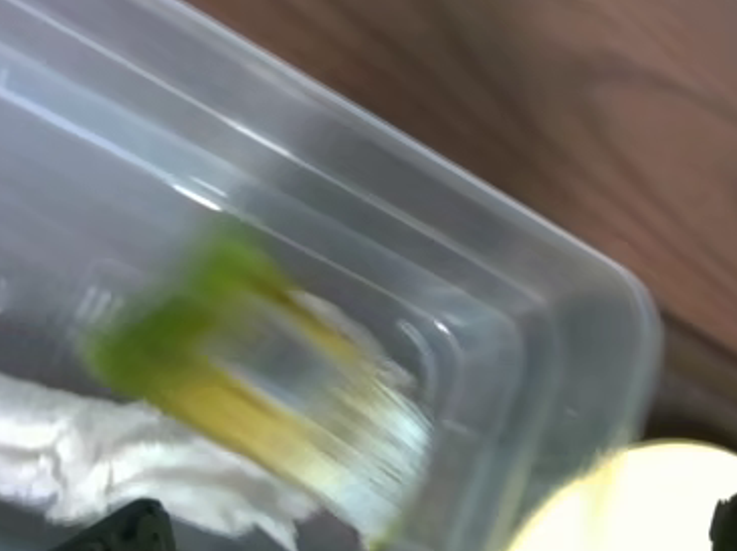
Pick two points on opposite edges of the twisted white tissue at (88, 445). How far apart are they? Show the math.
Physical span ≈ 3.4 cm
Edges: (68, 524), (100, 401)
Span in pixels = √((100 - 68)² + (524 - 401)²) = 127 px
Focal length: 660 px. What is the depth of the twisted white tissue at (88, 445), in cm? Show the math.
Distance = focal length × physical span / span in pixels = 660 × 3.4 / 127 = 17.7 cm
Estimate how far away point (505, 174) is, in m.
0.278
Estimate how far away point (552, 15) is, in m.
0.298
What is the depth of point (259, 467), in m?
0.207
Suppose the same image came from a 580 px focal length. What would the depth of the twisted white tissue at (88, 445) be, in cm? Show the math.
Distance = focal length × physical span / span in pixels = 580 × 3.4 / 127 = 15.5 cm
